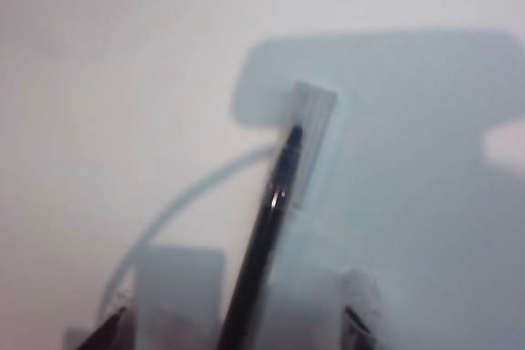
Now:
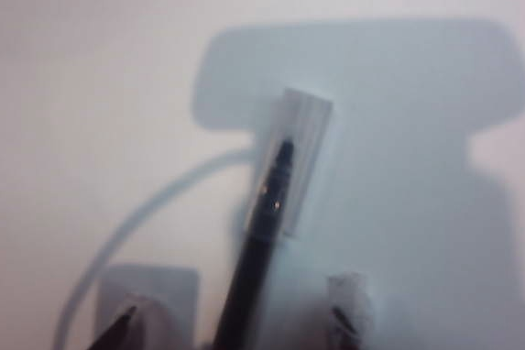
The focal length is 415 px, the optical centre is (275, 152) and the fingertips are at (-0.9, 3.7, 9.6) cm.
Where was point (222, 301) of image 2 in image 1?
[235, 279]
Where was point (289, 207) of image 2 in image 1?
[297, 183]
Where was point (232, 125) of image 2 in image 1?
[262, 120]
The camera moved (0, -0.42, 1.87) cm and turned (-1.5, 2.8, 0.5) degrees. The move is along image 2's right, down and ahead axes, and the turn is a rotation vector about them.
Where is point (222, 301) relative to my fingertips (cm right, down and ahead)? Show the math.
Same point in image 1: (235, 279)
Lens distortion: small
Corrected for the turn = (235, 279) rotated by (1.5, -2.8, -0.5) degrees = (216, 268)
Parallax in y = 268 − 301 = -33 px
Pixels from centre = 268 − 152 = 116 px
Depth = (focal length × move down − pixels from centre × move ahead) ÷ parallax = (415 × (-0.42) − 116 × 1.87) ÷ (-33) = (-174.3 − 216.92) ÷ (-33) = -391.22 ÷ (-33) = 11.9 cm
Right of the camera = (x − centre x) × depth ÷ focal length = (222 − 275) × 11.9 ÷ 415 = -1.5 cm
Down from the camera = (y − centre y) × depth ÷ focal length = (301 − 152) × 11.9 ÷ 415 = 4.3 cm
From the fingertips = (right, down, depth) − fingertips = (-1.5, 4.3, 11.9) − (-0.9, 3.7, 9.6) = (-0.6, 0.6, 2.3) cm
Between the fingers? no
